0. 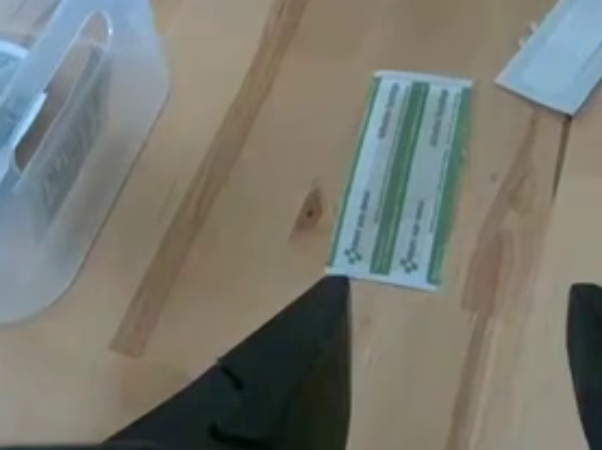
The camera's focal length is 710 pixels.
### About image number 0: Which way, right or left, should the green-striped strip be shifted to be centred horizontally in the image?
Left.

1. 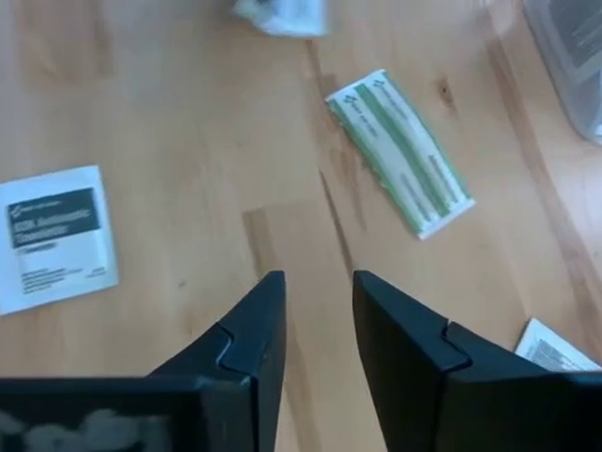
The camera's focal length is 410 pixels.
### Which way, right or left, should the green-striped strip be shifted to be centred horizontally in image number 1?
Left.

